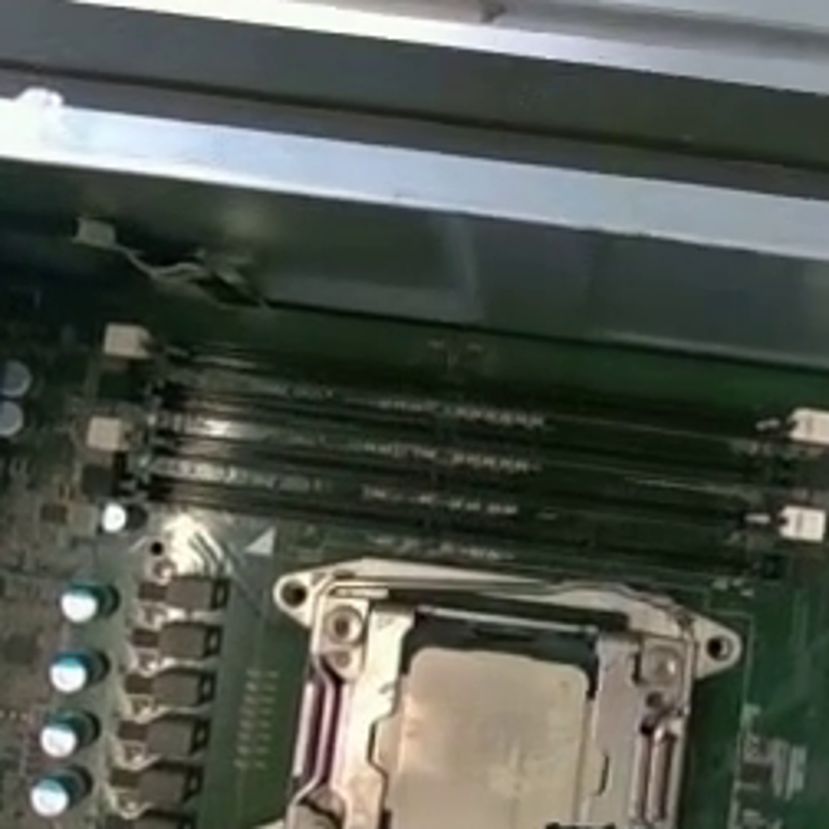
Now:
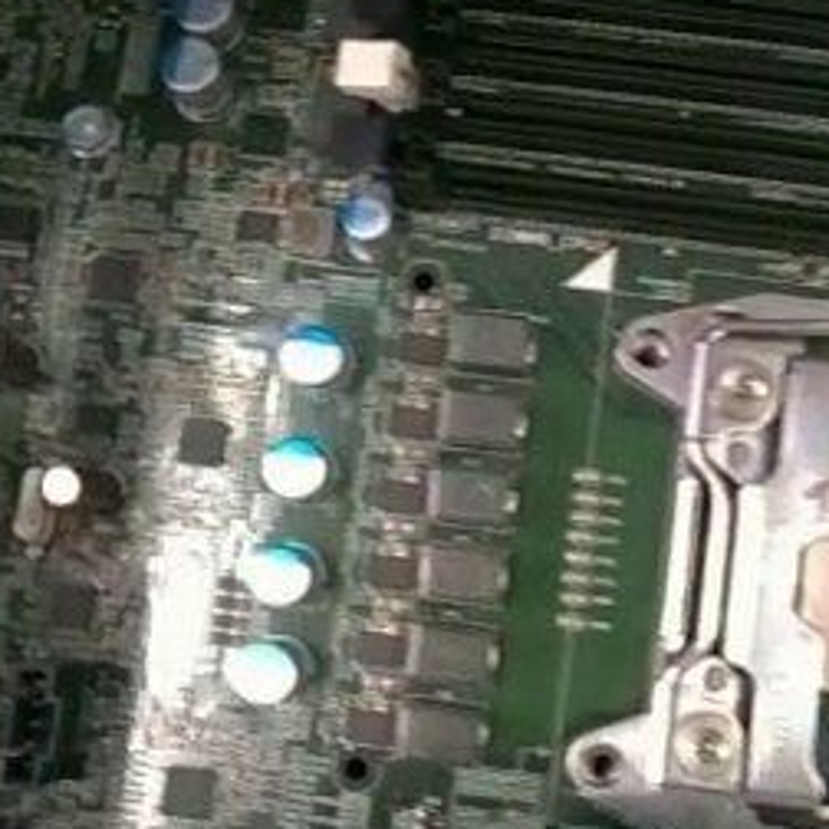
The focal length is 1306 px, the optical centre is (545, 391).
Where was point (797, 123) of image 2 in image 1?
[392, 446]
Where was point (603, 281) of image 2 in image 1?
[267, 548]
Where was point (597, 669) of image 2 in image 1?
[257, 792]
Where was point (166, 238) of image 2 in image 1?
out of view
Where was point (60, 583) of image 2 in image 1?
out of view
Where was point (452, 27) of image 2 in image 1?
[166, 396]
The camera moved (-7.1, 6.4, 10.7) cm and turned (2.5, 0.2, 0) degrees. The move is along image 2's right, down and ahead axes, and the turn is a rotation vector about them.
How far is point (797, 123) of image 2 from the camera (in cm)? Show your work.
In image 1: (392, 446)
Lens distortion: small
With the camera's turn undone = (392, 446) rotated by (-2.5, -0.2, 0) degrees = (387, 503)
Parallax in x = 387 − 797 = -410 px
Pixels from centre = 387 − 545 = -158 px
Depth = (focal length × move right − pixels from centre × move ahead) ÷ parallax = (1306 × (-7.1) − (-158) × 10.7) ÷ (-410) = (-9272.6 − (-1690.6)) ÷ (-410) = -7582 ÷ (-410) = 18.5 cm
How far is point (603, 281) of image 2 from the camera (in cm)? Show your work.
In image 1: (267, 548)
Lens distortion: small
With the camera's turn undone = (267, 548) rotated by (-2.5, -0.2, 0) degrees = (260, 606)
Parallax in x = 260 − 603 = -343 px
Pixels from centre = 260 − 545 = -285 px
Depth = (focal length × move right − pixels from centre × move ahead) ÷ parallax = (1306 × (-7.1) − (-285) × 10.7) ÷ (-343) = (-9272.6 − (-3049.5)) ÷ (-343) = -6223.1 ÷ (-343) = 18.1 cm
